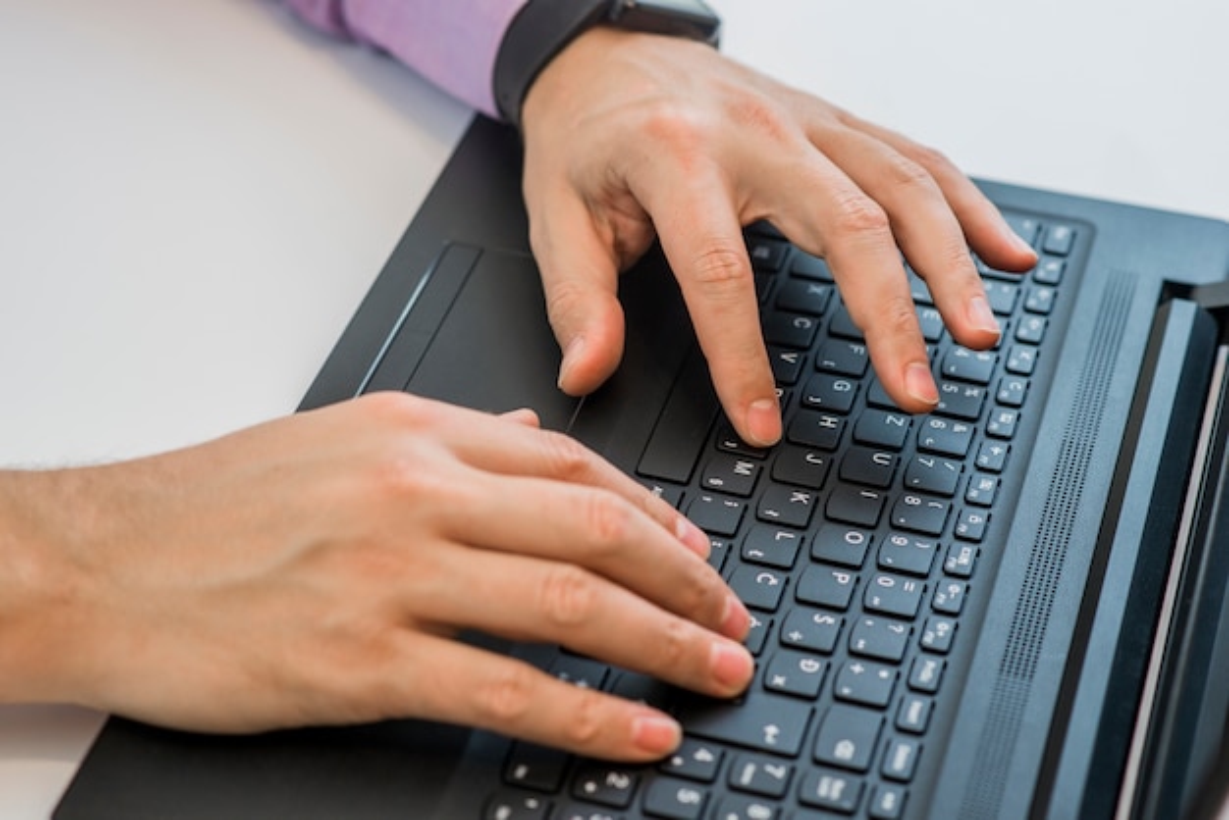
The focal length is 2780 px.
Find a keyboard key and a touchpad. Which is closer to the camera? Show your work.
Keyboard key: pixel (750, 722), depth ≈ 72.1 cm
Touchpad: pixel (480, 338), depth ≈ 84.4 cm
Comparison: 72.1 < 84.4
Closer to the camera: keyboard key
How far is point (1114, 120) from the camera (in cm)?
94.5
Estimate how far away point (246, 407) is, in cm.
84.1
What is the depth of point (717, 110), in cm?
86.8
